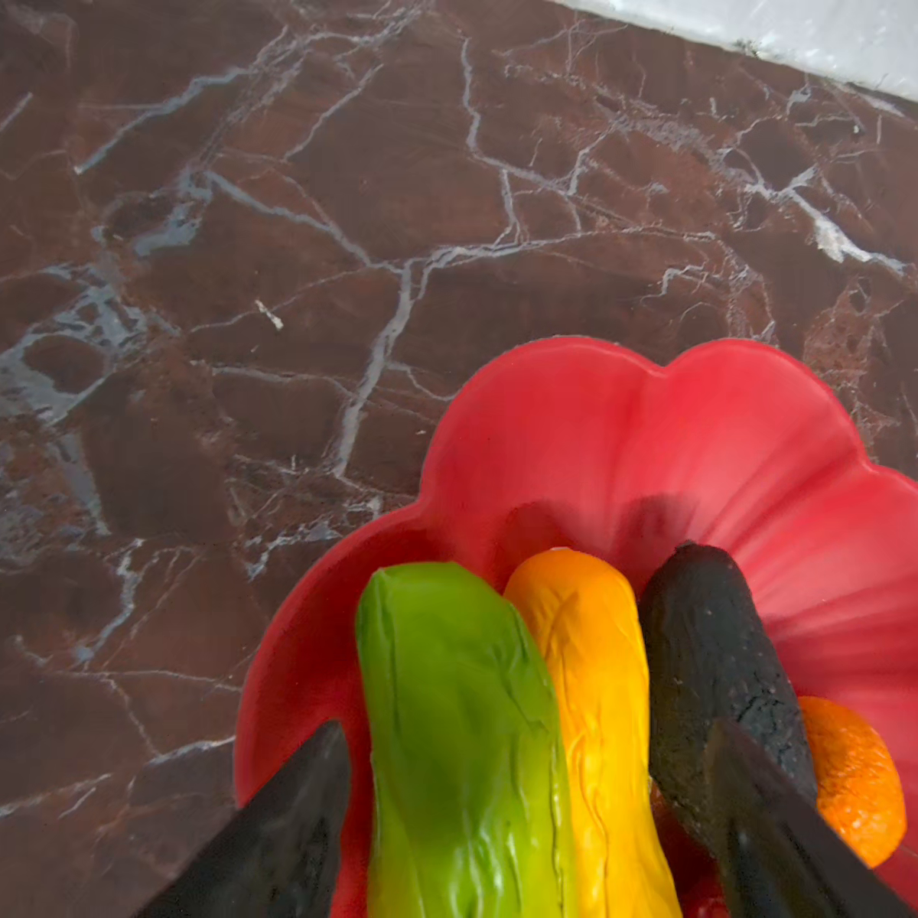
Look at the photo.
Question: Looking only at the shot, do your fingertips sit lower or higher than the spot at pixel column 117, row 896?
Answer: Higher

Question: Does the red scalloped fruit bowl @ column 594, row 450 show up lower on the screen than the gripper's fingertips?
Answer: No

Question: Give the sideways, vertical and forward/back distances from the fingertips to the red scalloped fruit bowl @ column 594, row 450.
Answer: Right: 2.5cm; up: 1.0cm; forward: 9.8cm

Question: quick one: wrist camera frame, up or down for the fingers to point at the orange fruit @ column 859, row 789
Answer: Down

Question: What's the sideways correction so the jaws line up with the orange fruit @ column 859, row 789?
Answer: Right: 10.6cm

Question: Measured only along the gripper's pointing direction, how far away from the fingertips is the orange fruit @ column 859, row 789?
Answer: 3.8cm

